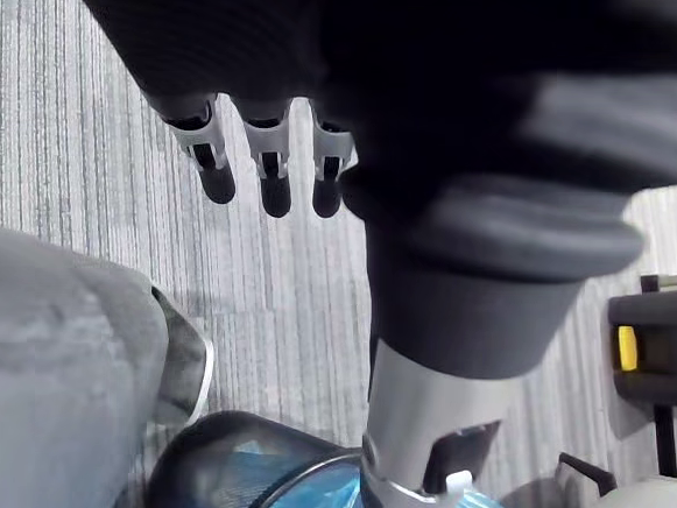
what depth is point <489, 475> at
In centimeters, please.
around 68.2 cm
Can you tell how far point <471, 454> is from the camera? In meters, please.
around 0.082 m
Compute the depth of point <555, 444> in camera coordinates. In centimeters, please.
around 80.1 cm
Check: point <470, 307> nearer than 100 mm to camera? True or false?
true
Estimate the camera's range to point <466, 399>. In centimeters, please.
around 7.3 cm
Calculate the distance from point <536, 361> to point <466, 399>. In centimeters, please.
around 1.7 cm
